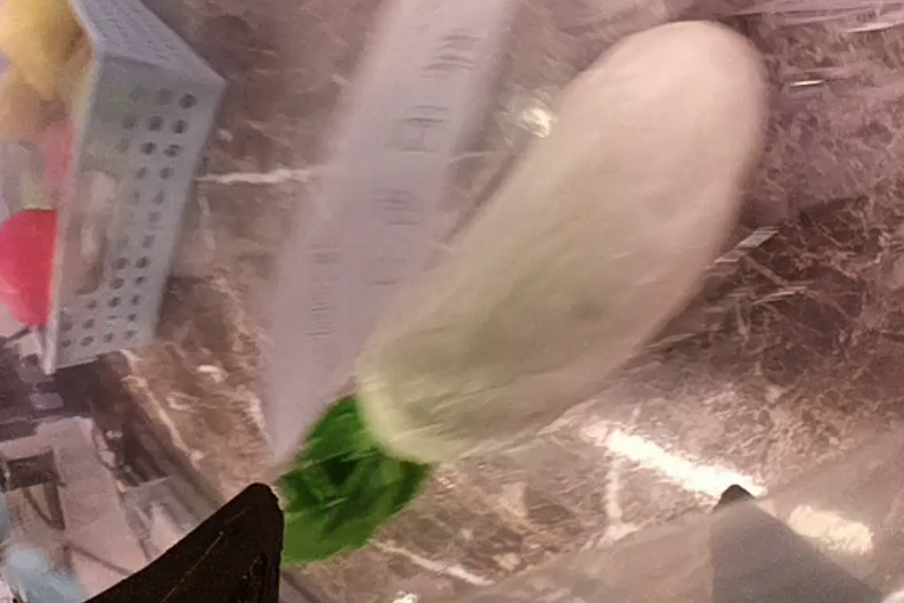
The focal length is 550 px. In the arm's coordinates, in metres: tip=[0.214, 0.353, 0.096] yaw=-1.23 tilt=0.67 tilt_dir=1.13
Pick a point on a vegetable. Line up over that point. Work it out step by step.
Vegetable: pixel (597, 241)
Going straight down, the gripper lands at: (626, 411)
Gap right in the image: about 0.008 m, ignoring height (the point only appears left of the landing spot because of the viewpoint)
Gap up in the image: about 0.053 m
Image right, in the arm's axes = (cos(yaw), sin(yaw)) = (cos(-1.23), sin(-1.23)) = (0.334, -0.942)
Image up, in the arm's axes = (-sin(yaw), cos(yaw)) = (0.942, 0.334)
Move = gap right * image right + gap up * image up = 0.008 * (0.334, -0.942) + 0.053 * (0.942, 0.334) = (0.053, 0.010) m
New position = tip + move = (0.214, 0.353) + (0.053, 0.010) = (0.267, 0.363) m
Distance to move = sqrt(0.053^2 + 0.010^2) = 0.054 m
Lined up already (within 0.02 m)? 0.054 >= 0.02, so no
